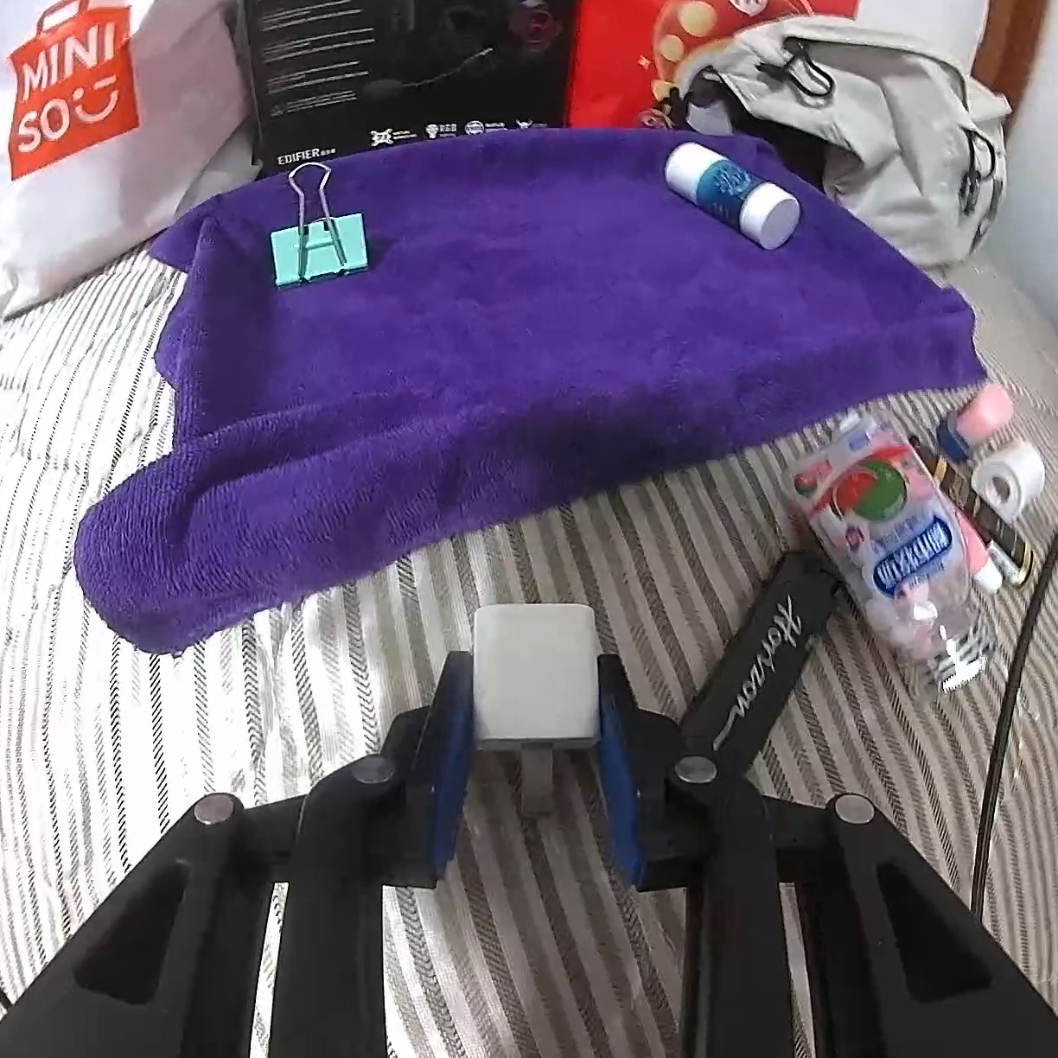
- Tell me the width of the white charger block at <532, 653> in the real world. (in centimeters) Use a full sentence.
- Measured across, the white charger block at <532, 653> comes to 2.5 cm.
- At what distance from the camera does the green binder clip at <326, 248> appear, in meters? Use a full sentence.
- The green binder clip at <326, 248> lies at roughly 0.193 m from the camera.
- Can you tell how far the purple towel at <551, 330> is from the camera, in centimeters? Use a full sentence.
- Relative to the camera, the purple towel at <551, 330> sits at a depth of 18.6 cm.
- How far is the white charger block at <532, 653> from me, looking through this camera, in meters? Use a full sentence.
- Looking through the camera, the white charger block at <532, 653> is about 0.107 m away.
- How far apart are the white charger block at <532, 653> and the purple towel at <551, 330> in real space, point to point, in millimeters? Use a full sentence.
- As the crow flies, the white charger block at <532, 653> to the purple towel at <551, 330> is 128 mm.
